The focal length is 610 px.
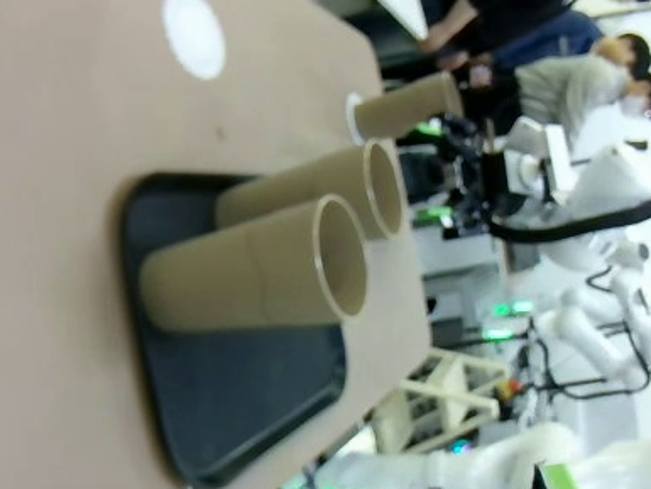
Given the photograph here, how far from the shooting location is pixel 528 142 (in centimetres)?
71.3

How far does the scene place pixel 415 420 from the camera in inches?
95.54

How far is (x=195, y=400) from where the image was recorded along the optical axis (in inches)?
19.33

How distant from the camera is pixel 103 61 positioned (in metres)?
0.46

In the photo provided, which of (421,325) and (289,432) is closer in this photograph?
(289,432)

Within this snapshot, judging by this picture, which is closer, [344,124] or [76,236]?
[76,236]

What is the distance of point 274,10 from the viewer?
0.76 metres

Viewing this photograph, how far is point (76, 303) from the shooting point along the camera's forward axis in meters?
0.40

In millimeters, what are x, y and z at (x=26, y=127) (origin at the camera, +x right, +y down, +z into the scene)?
(-201, -80, 376)

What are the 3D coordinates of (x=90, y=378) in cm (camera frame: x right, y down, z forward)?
(-16.2, 9.1, 39.6)

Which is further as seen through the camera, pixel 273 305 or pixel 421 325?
pixel 421 325

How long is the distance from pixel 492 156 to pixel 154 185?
0.42m

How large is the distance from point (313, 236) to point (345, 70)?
0.64 m

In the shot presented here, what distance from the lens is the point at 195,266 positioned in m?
0.43

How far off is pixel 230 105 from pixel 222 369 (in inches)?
10.62

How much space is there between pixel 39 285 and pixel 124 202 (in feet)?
0.35

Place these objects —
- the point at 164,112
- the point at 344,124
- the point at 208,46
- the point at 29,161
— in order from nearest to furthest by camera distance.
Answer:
the point at 29,161
the point at 164,112
the point at 208,46
the point at 344,124

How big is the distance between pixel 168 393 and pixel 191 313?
3.01 inches

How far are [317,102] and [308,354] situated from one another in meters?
0.35

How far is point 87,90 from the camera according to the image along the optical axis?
0.43 m

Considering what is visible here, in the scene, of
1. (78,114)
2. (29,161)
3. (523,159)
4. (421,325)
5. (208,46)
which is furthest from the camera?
(421,325)

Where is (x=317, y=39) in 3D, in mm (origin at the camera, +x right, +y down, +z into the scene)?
(-12, -300, 867)

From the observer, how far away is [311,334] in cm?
69.8
